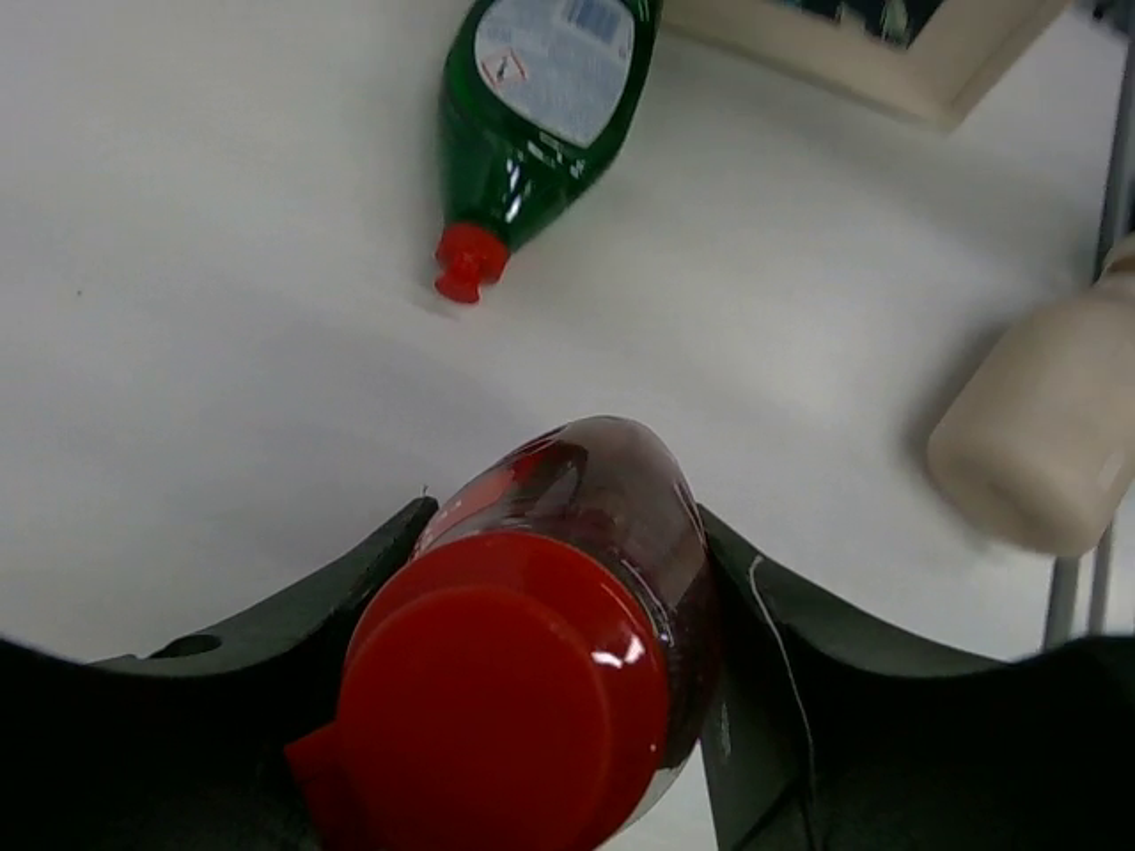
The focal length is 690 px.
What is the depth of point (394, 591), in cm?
7.0
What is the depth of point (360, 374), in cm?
29.7
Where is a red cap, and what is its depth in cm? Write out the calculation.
Pixel: (470, 256)
Edges: (450, 299), (485, 229)
Size in the image = sqrt((485 - 450)^2 + (299 - 229)^2) = 78 px
Physical size ≈ 3.3 cm
Depth = focal length * physical size / size in the image = 690 * 3.3 / 78 = 29.2 cm
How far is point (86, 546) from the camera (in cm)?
25.3
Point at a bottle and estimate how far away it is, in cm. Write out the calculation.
Pixel: (545, 75)
Edges: (441, 148), (616, 152)
Size in the image = sqrt((616 - 441)^2 + (152 - 148)^2) = 175 px
Physical size ≈ 8.1 cm
Depth = focal length * physical size / size in the image = 690 * 8.1 / 175 = 31.9 cm
